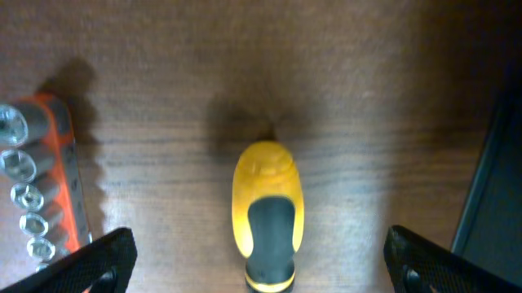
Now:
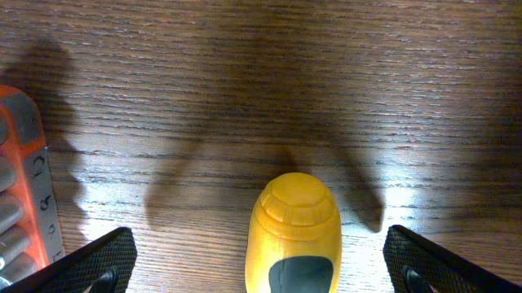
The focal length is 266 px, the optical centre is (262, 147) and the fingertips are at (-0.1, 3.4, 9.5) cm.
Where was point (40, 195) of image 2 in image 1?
[71, 178]
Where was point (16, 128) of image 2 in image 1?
[55, 124]
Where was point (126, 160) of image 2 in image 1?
[136, 146]
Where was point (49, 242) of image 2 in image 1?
[77, 216]
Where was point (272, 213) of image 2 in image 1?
[246, 169]
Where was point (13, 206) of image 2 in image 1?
[52, 185]
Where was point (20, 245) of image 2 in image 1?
[57, 217]
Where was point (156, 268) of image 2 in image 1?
[163, 238]
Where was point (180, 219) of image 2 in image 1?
[181, 192]
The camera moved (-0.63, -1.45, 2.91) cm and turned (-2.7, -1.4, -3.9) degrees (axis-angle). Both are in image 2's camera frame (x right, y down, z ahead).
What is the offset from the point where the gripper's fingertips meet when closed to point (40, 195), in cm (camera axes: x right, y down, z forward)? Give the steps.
Same point in image 1: (71, 178)
Lens distortion: small
Without the rotation = (71, 178) rotated by (2.7, 1.4, 3.9) degrees = (80, 152)
Disparity in y = 152 - 195 = -43 px
Pixels from centre = 152 - 147 = 5 px
Depth = (focal length * move down - pixels from centre * move ahead) / disparity = (266 * (-1.45) - 5 * 2.91) / (-43) = (-385.7 - 14.55) / (-43) = -400.25 / (-43) = 9.3 cm
Right of the camera = (x - centre x) * depth / focal length = (40 - 262) * 9.3 / 266 = -7.8 cm
Down from the camera = (y - centre y) * depth / focal length = (195 - 147) * 9.3 / 266 = 1.7 cm
Offset = (right, down, depth) - fingertips = (-7.8, 1.7, 9.3) - (-0.1, 3.4, 9.5) = (-7.7, -1.7, -0.2) cm
Between the fingers? no
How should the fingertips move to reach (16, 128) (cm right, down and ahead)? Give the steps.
Same point in image 1: (55, 124)
Lens distortion: small
Without the rotation = (55, 124) rotated by (2.7, 1.4, 3.9) degrees = (66, 98)
Disparity in x = 66 - 16 = 50 px
Pixels from centre = 66 - 262 = -196 px
Depth = (focal length * move right - pixels from centre * move ahead) / disparity = (266 * (-0.63) - (-196) * 2.91) / 50 = (-167.58 - (-570.36)) / 50 = 402.78 / 50 = 8.1 cm
Right of the camera = (x - centre x) * depth / focal length = (16 - 262) * 8.1 / 266 = -7.5 cm
Down from the camera = (y - centre y) * depth / focal length = (128 - 147) * 8.1 / 266 = -0.6 cm
Offset = (right, down, depth) - fingertips = (-7.5, -0.6, 8.1) - (-0.1, 3.4, 9.5) = (-7.4, -4.0, -1.4) cm
Between the fingers? no
